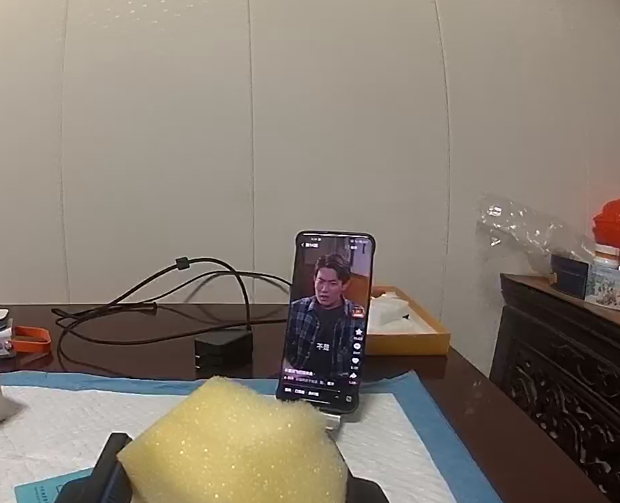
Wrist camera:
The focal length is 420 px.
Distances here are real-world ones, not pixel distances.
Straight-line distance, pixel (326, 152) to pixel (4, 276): 740 mm.
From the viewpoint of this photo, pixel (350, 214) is 807 mm away.
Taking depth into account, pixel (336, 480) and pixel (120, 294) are 796 mm apart.
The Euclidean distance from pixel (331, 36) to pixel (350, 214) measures 365 mm.
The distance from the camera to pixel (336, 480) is 85 mm.
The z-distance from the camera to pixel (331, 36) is 765 mm.
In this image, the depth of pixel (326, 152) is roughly 790 mm.
